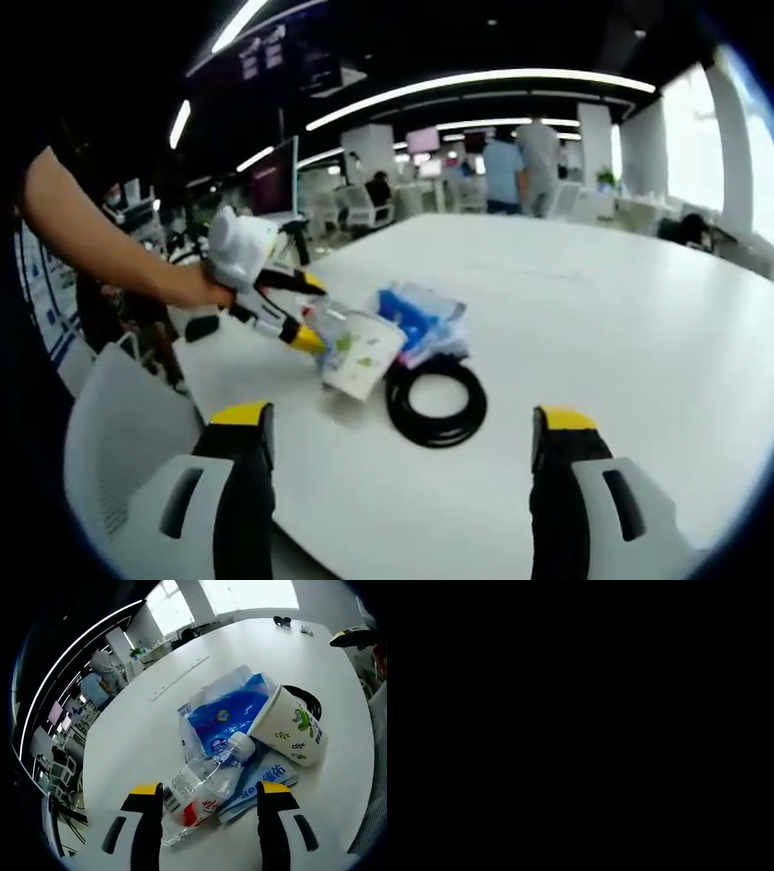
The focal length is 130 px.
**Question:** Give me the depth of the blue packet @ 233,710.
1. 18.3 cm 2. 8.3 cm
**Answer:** 1

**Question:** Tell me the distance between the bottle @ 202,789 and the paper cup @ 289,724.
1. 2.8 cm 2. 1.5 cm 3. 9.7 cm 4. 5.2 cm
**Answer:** 3

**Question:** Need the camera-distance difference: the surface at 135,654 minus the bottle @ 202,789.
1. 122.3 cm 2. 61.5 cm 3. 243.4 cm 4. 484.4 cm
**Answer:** 3

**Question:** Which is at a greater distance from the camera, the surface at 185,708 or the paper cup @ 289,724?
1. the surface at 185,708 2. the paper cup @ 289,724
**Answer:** 1

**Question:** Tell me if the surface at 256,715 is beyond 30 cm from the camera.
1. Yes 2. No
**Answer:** 2

